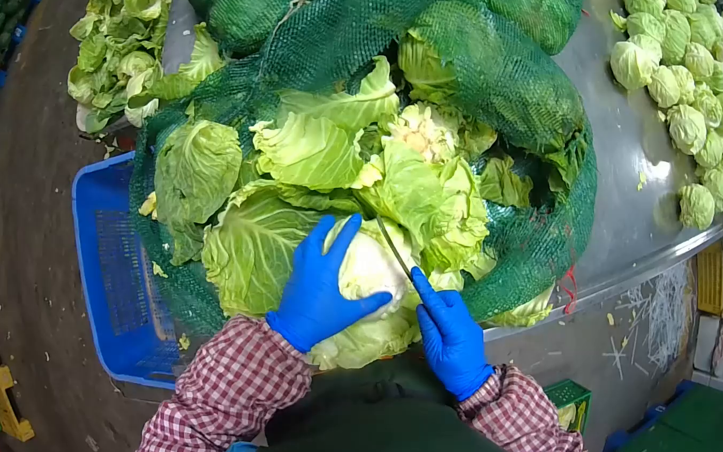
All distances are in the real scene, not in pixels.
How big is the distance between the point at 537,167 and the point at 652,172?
1.337 ft

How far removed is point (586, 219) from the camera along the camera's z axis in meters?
0.393

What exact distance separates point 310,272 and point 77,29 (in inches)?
47.63

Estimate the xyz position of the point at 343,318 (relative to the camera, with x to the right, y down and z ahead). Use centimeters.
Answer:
(-1.8, 9.5, 32.9)

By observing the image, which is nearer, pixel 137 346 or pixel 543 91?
pixel 543 91

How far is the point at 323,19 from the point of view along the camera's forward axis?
0.375m

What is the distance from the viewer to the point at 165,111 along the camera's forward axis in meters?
0.448

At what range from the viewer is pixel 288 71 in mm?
406

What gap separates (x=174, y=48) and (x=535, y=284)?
29.14 inches

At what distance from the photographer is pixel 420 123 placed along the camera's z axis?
0.411 meters

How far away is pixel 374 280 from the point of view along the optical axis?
36.1 centimetres

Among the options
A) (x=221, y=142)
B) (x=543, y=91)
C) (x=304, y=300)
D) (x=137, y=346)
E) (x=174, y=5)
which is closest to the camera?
(x=304, y=300)

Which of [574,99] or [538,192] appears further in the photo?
[538,192]

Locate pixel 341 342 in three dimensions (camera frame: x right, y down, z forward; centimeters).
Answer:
(-2.8, 16.5, 44.6)

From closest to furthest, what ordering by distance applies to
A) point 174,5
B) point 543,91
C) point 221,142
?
point 543,91 → point 221,142 → point 174,5

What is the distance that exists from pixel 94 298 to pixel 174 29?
718mm

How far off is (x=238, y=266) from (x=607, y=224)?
0.675 metres

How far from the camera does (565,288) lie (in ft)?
1.617

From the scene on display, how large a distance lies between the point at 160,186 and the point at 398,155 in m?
0.367

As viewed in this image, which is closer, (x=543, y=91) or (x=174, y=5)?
(x=543, y=91)

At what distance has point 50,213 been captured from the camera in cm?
121.5

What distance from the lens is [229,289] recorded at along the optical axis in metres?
0.381

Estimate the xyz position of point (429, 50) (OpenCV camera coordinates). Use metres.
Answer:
(0.091, -0.226, 0.375)
